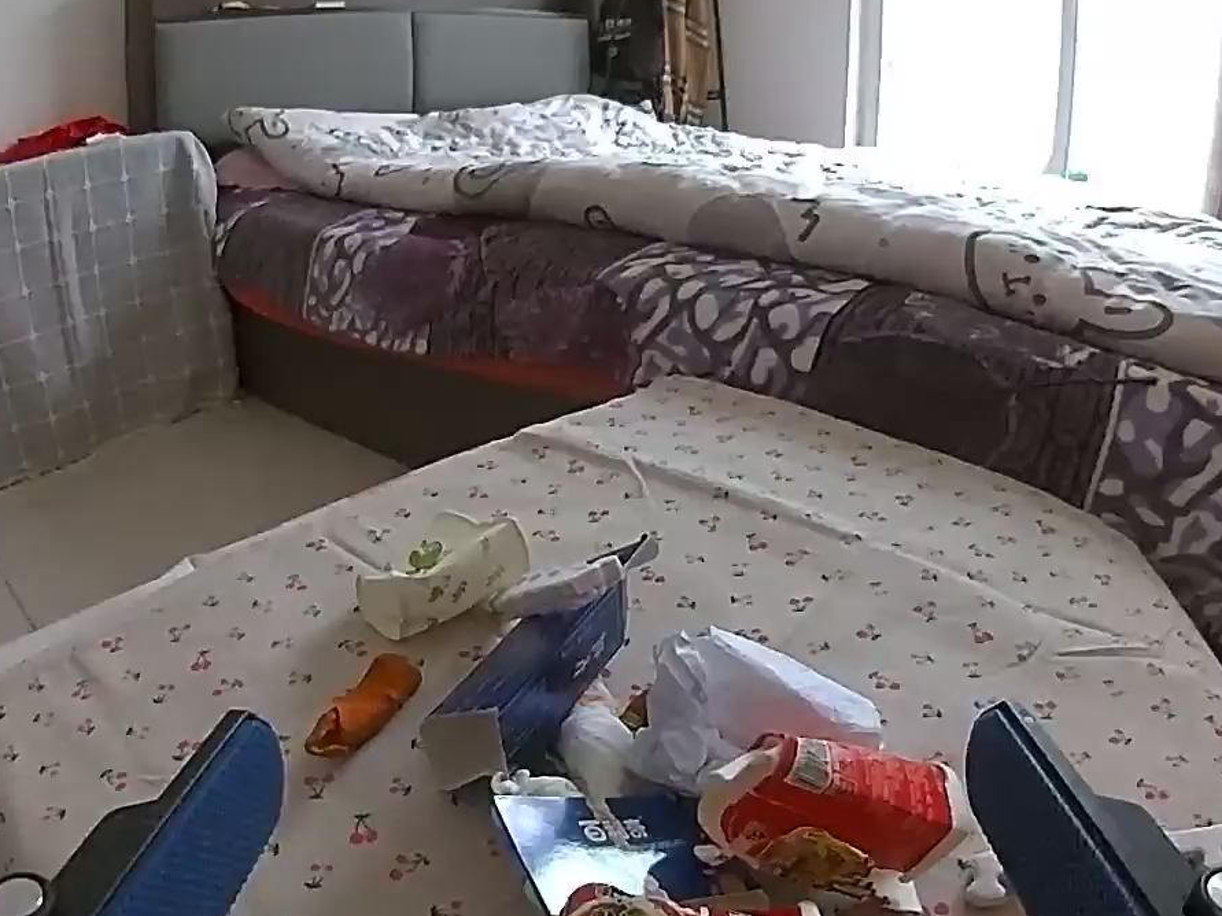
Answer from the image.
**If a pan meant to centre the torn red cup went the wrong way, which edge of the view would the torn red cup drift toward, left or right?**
right

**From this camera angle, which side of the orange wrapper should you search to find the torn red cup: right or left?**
right

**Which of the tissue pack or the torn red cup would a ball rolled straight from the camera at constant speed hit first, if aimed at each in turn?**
the torn red cup

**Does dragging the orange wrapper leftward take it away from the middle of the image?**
yes

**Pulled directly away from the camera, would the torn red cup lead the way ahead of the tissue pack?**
no

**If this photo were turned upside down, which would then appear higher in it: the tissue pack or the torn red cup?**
the torn red cup

